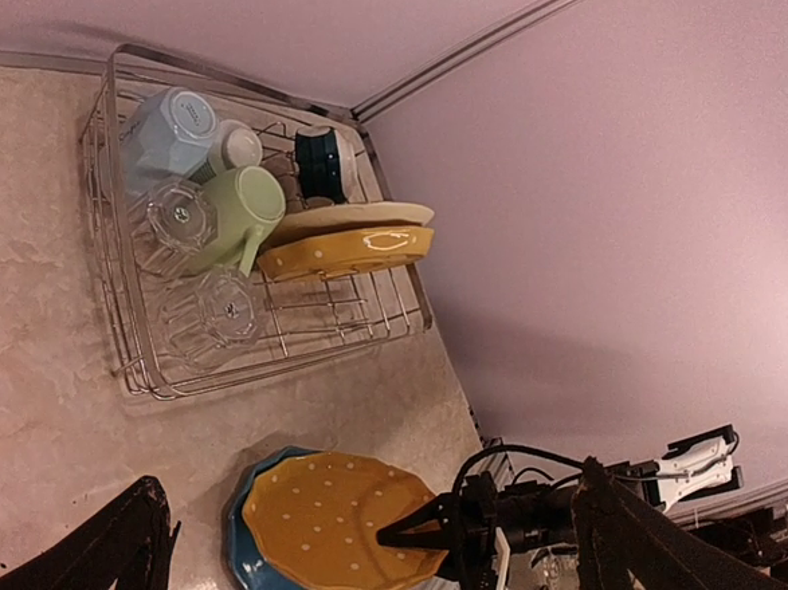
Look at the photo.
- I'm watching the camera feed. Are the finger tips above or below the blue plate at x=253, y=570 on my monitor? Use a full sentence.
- In the shot, the finger tips are above the blue plate at x=253, y=570.
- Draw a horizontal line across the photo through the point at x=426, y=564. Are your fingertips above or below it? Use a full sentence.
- In the photo, the fingertips are above the point at x=426, y=564.
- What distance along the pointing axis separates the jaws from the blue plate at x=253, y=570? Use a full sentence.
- To be level with the blue plate, the gripper must still advance 14.3 cm.
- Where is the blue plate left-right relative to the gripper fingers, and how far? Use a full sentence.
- The off-center distance of the blue plate from the gripper centerline is 10.0 cm to the left.
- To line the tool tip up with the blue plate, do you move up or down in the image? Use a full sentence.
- For pointing at the blue plate, the required shift in the wrist image is down.
